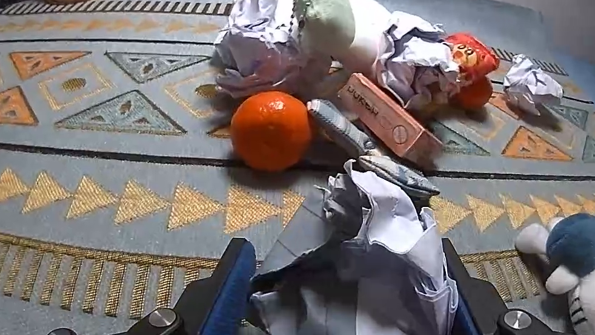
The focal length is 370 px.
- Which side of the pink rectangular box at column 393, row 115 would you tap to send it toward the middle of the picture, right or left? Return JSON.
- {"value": "right"}
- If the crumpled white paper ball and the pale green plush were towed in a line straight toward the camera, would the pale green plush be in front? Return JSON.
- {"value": "no"}
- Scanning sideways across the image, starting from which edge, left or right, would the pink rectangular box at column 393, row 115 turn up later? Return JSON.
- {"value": "left"}
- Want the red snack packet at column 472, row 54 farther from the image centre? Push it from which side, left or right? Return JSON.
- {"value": "left"}
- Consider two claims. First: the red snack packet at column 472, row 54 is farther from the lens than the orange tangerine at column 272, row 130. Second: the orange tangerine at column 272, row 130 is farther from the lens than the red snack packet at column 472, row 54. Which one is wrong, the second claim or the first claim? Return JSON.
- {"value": "the second claim"}
